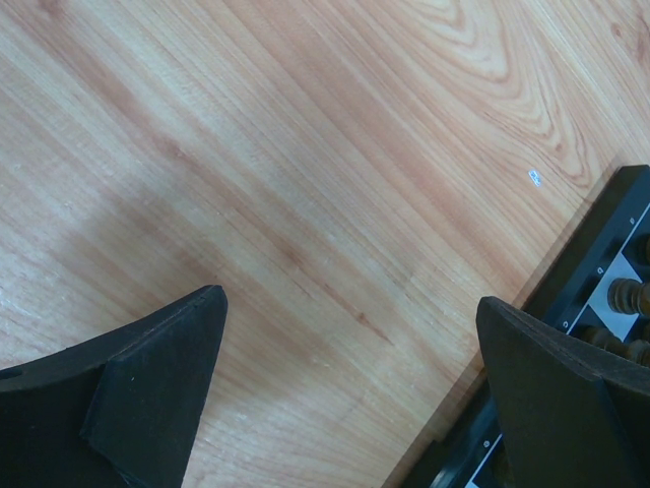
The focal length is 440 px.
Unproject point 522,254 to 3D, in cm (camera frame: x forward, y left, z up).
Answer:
(20.1, -9.3, -0.5)

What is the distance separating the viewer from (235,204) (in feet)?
0.519

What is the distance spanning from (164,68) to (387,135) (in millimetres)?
85

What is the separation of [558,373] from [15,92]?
0.543ft

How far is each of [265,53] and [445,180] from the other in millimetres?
88

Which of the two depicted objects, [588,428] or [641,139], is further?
[641,139]

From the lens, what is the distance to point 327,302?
0.171 m

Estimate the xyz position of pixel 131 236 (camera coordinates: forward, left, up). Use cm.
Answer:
(14.8, 6.3, 0.2)

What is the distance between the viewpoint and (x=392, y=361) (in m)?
0.181

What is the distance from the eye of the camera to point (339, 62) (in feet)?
0.553

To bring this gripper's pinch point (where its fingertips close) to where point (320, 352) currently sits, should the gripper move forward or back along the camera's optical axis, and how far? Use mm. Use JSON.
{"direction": "forward", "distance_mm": 22}

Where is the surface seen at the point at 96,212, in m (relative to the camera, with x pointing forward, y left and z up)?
(0.144, 0.073, 0.010)

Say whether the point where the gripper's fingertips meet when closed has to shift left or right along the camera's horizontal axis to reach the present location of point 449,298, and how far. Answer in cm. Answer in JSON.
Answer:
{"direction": "right", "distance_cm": 4.6}

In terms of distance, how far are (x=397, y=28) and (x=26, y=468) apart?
0.178 metres

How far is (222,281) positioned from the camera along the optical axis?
15.8 centimetres

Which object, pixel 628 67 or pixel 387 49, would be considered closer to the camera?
pixel 387 49

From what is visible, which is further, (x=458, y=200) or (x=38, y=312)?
(x=458, y=200)

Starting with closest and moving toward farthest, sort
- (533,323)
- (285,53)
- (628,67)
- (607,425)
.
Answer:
1. (607,425)
2. (533,323)
3. (285,53)
4. (628,67)

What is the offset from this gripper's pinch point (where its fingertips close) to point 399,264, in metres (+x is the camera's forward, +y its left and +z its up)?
(0.031, -0.022, 0.011)

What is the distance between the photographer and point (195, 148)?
0.153 meters

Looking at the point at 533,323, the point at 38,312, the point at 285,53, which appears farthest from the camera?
the point at 285,53

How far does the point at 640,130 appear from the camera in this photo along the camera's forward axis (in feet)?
0.733

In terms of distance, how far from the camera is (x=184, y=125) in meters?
0.152

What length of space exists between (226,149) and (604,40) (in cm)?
19.7

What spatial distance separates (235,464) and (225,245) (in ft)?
0.263

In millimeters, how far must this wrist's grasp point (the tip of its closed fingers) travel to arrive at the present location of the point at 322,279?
24

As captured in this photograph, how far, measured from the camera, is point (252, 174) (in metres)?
0.159
